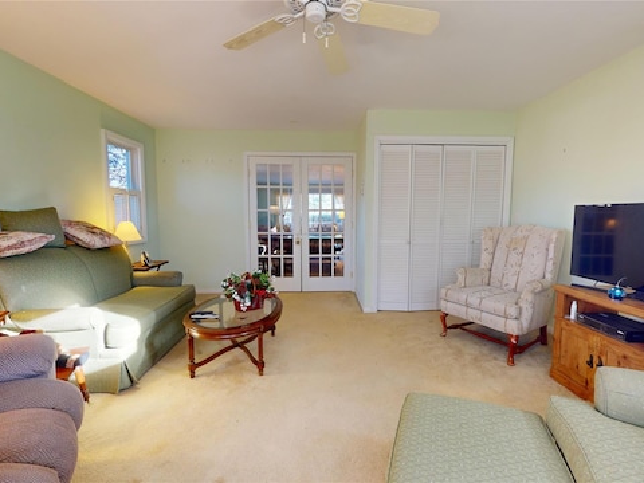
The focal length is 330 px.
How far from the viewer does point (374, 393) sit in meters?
2.21

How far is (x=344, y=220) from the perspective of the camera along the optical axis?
4780mm

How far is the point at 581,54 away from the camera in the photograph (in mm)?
2273

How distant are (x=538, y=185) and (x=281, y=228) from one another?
3177 millimetres

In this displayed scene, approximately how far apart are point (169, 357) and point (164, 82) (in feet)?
7.65

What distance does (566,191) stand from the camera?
9.47 feet

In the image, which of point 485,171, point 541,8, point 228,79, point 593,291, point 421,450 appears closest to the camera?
point 421,450

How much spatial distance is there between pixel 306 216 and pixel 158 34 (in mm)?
2913

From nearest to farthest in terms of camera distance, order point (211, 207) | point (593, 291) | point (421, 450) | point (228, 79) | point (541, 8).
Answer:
point (421, 450), point (541, 8), point (593, 291), point (228, 79), point (211, 207)

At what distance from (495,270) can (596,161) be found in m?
1.22

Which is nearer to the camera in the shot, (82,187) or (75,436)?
(75,436)

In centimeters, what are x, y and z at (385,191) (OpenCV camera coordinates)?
(74, -58, 376)

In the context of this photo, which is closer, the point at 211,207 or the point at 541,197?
the point at 541,197

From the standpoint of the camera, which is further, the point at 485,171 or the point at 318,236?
the point at 318,236

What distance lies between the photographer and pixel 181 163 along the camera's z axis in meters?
4.60

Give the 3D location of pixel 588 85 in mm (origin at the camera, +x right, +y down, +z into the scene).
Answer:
(2168, -1270, 2604)

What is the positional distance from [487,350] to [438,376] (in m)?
0.70

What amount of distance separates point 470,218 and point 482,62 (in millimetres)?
1808

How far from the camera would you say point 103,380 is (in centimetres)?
220

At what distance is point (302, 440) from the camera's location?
178 centimetres

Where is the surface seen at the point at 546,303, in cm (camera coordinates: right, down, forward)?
(191, 53, 273)

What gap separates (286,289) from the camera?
4857 millimetres

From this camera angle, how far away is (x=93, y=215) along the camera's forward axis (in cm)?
342
